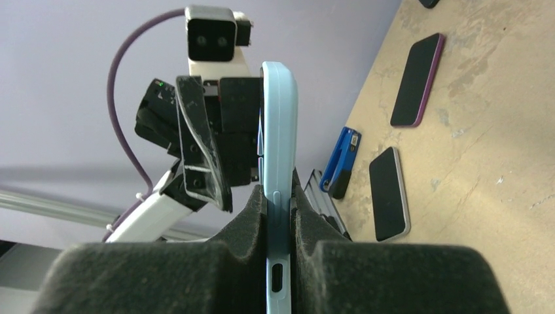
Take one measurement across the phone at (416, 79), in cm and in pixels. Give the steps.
Actual size ~ 14.5 cm
Edge pixels: (404, 126), (429, 36)
Apparent size = sqrt((429 - 404)**2 + (126 - 36)**2) = 93 px
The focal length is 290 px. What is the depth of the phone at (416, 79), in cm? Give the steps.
Distance from the camera = focal length * actual size / apparent size = 290 * 14.5 / 93 = 45.2 cm
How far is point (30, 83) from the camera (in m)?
0.591
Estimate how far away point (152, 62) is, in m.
0.603
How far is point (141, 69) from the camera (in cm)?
60.4
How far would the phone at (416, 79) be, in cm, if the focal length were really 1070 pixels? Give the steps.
Distance from the camera = focal length * actual size / apparent size = 1070 * 14.5 / 93 = 166.8 cm
